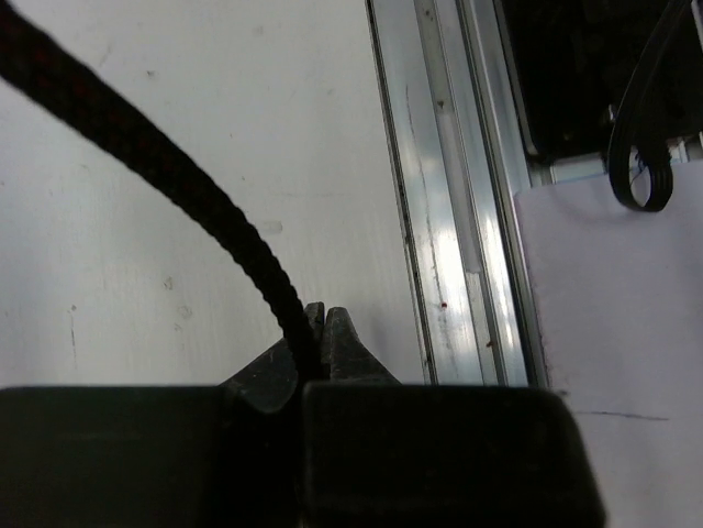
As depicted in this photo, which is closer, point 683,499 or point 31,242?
point 683,499

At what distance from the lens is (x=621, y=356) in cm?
16.7

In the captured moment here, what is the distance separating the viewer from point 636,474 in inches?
6.42

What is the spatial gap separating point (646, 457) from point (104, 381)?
227 millimetres

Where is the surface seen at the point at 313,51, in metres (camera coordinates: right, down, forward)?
(-0.013, -0.098, 0.195)

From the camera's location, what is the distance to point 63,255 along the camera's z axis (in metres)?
0.201

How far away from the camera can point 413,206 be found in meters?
0.186

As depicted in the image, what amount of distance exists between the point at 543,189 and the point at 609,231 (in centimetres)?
3.1

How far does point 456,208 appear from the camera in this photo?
0.184 meters

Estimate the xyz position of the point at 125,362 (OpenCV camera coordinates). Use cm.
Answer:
(-9.8, 4.2, 19.3)

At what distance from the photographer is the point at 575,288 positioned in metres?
0.171

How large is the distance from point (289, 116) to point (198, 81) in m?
0.048

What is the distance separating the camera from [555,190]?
0.175 m

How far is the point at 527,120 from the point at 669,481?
15.0cm

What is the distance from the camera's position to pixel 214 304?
7.48 inches

